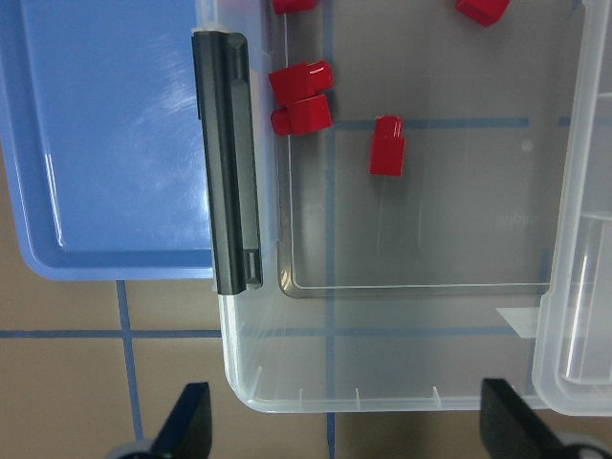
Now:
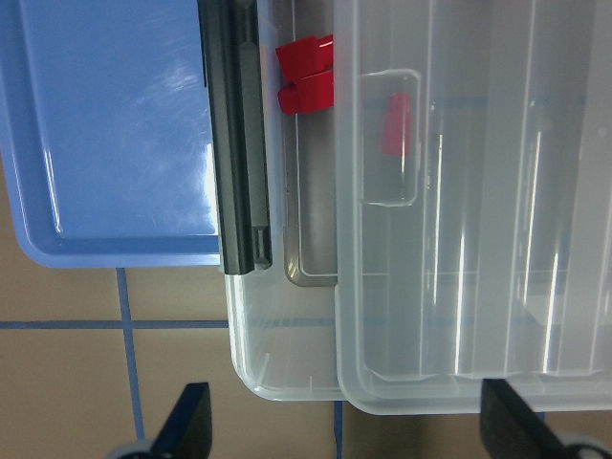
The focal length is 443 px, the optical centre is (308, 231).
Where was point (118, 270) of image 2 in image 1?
[118, 282]
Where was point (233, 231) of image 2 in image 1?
[226, 255]
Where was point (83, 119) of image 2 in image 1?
[85, 138]
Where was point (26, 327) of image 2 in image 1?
[29, 336]
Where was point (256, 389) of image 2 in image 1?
[249, 402]
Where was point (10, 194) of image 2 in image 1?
[14, 210]
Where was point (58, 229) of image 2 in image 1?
[61, 243]
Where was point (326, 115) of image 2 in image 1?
[317, 135]
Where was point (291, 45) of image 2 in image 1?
[283, 71]
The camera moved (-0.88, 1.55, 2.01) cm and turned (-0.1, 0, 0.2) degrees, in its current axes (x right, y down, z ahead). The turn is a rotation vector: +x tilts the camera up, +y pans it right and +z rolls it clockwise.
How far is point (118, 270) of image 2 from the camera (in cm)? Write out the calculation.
In image 1: (118, 282)
Lens distortion: small
Without the rotation = (118, 282) rotated by (0.1, 0, -0.2) degrees = (118, 282)
Parallax in y = 282 − 270 = 12 px
Pixels from centre = 282 − 231 = 51 px
Depth = (focal length × move down − pixels from centre × move ahead) ÷ parallax = (443 × 1.55 − 51 × 2.01) ÷ 12 = (686.65 − 102.51) ÷ 12 = 584.14 ÷ 12 = 48.7 cm
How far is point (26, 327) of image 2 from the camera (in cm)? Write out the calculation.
In image 1: (29, 336)
Lens distortion: small
Without the rotation = (29, 336) rotated by (0.1, 0, -0.2) degrees = (29, 336)
Parallax in y = 336 − 327 = 9 px, too small to triangulate
Estimated depth ≈ 50.6 cm
